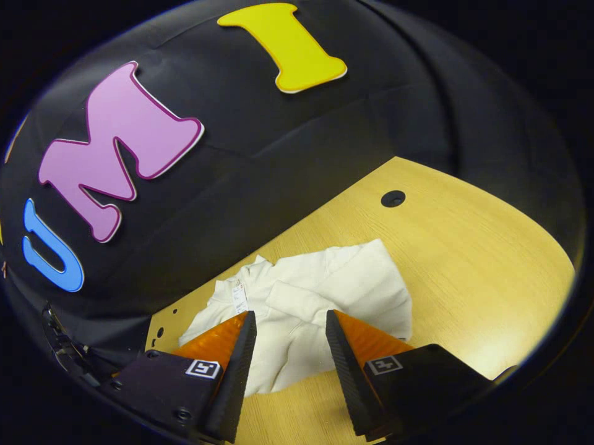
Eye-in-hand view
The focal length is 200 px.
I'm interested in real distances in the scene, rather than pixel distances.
Input: Measure the straight-line distance from point [378, 214] to point [228, 324]. Tell me briefly.
Output: The straight-line distance between point [378, 214] and point [228, 324] is 35.9 centimetres.
Input: how about point [228, 324], is it farther than 24 centimetres from the camera
Return a boolean.
Output: false
Input: Which lies at the greater depth: point [184, 248] or point [291, 314]? Answer in a sentence.
Output: Out of point [184, 248] and point [291, 314], the one further from the camera is point [184, 248].
Input: What's the camera's distance to point [142, 262]? Answer in a sentence.
Output: From the viewpoint of this photo, point [142, 262] is 38.5 centimetres away.
Input: Camera distance of point [184, 209]? Answer in a sentence.
Output: From the viewpoint of this photo, point [184, 209] is 36.6 centimetres away.
Input: Is point [378, 214] less than 56 centimetres from the camera? Return a boolean.
Output: true
